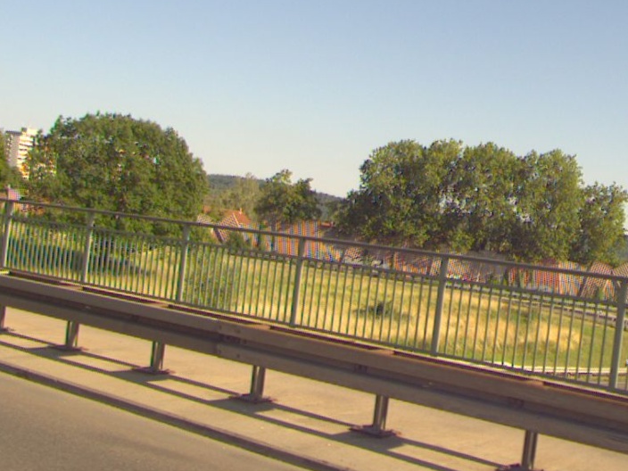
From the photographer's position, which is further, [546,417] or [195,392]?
[195,392]

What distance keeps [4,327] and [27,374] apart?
273 cm

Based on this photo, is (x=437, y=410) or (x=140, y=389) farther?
(x=140, y=389)

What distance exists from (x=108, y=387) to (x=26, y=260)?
8.89 m

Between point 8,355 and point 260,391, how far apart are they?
2.83 m

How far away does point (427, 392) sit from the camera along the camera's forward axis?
6164 millimetres

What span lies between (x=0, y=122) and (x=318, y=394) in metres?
84.3

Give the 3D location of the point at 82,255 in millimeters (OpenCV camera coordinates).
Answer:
(-3683, 330, 15438)

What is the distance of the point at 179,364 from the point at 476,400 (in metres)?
4.35

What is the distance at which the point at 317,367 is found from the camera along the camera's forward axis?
6906 mm

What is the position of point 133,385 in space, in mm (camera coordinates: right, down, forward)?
(-1531, 1272, 8134)

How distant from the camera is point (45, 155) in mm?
86471

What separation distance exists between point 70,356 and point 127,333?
1362mm

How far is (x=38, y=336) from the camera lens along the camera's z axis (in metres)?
10.6

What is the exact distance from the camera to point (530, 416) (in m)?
5.63

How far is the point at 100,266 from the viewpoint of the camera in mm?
14896

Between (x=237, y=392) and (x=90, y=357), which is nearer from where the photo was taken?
(x=237, y=392)

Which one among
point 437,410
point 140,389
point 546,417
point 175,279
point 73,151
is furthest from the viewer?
point 73,151

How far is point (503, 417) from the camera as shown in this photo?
5.67 m

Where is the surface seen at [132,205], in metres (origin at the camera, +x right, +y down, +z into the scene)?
(-15.77, -2.47, 83.74)

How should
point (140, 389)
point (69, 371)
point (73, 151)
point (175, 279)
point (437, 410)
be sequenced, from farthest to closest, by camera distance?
point (73, 151) > point (175, 279) > point (69, 371) > point (140, 389) > point (437, 410)

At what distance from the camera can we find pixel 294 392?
8.48 m

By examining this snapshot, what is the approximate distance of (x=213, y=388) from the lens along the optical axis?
8.36 meters
